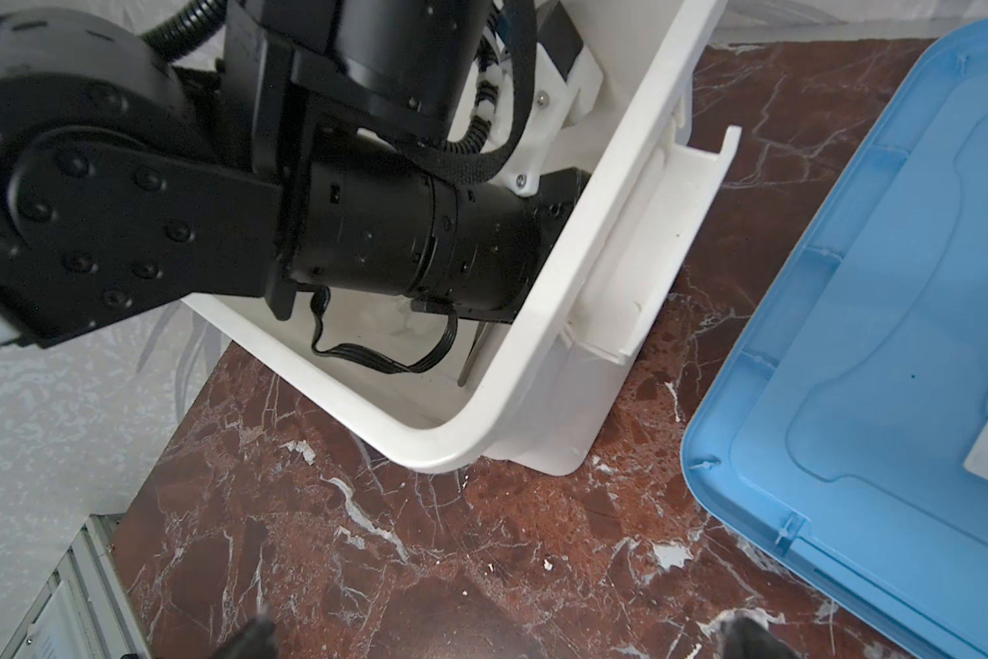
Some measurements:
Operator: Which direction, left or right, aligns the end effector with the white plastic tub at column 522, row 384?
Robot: right
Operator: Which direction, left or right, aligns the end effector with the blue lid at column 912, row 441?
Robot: right
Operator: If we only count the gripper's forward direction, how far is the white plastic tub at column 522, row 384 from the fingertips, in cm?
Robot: 7.7 centimetres
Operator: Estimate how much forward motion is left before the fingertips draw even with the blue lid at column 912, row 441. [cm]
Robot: 12.8 centimetres
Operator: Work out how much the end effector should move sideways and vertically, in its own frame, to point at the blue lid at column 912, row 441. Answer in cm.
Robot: right: 21.8 centimetres / down: 4.1 centimetres
